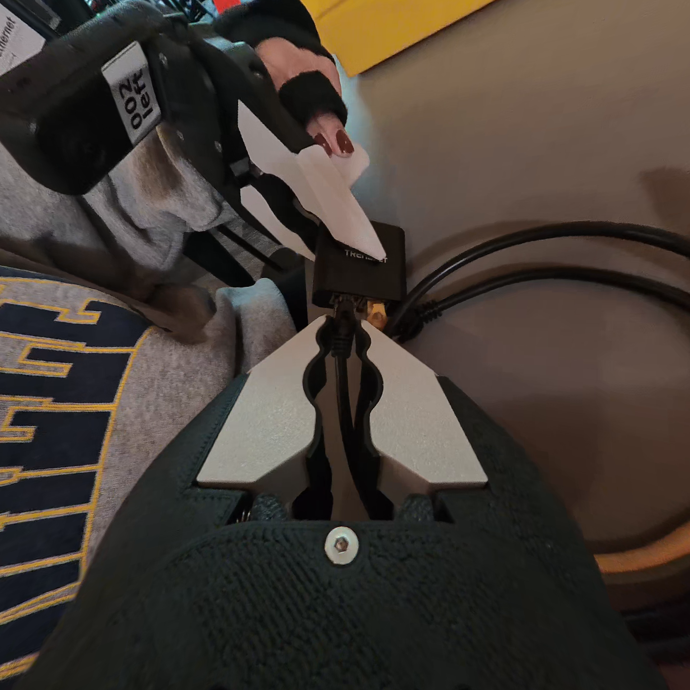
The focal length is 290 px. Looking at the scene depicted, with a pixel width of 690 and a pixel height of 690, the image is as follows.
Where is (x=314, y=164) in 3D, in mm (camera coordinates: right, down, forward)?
(-15, -88, 141)

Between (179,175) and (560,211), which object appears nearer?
(560,211)

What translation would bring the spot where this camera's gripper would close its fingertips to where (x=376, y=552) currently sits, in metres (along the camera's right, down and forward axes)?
(0.006, 0.049, -0.104)

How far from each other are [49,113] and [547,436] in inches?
9.82

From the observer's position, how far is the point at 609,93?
150 millimetres

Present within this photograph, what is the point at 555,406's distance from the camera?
0.123 metres

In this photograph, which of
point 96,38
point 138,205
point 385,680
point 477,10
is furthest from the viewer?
point 138,205

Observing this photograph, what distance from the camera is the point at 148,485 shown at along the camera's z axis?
0.209 feet

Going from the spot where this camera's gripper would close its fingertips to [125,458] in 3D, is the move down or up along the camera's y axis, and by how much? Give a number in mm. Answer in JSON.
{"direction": "down", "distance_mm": 87}

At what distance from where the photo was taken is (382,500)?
0.146m

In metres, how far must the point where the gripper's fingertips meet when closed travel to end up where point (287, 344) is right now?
0.048

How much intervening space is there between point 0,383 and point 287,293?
229 millimetres

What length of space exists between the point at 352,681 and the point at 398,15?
13.68 inches

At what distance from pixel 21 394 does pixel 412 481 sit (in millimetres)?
237

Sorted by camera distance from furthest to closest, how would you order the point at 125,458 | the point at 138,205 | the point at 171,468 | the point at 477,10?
1. the point at 138,205
2. the point at 477,10
3. the point at 125,458
4. the point at 171,468

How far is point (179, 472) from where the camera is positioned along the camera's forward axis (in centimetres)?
6.6

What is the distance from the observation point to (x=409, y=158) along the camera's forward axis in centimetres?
20.8

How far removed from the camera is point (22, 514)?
157mm

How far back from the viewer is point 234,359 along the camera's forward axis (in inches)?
9.98

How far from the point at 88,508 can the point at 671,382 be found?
0.292 m

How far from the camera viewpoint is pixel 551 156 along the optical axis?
156 mm

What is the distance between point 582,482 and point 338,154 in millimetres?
193

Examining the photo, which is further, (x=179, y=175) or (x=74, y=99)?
(x=179, y=175)

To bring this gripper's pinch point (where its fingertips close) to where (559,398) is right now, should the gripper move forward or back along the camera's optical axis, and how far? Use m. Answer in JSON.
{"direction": "back", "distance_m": 0.030}

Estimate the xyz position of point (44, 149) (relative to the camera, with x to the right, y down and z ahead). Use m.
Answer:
(-0.130, -0.084, 0.125)

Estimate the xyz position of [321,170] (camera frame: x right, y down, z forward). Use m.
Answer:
(-0.012, -0.086, 0.143)
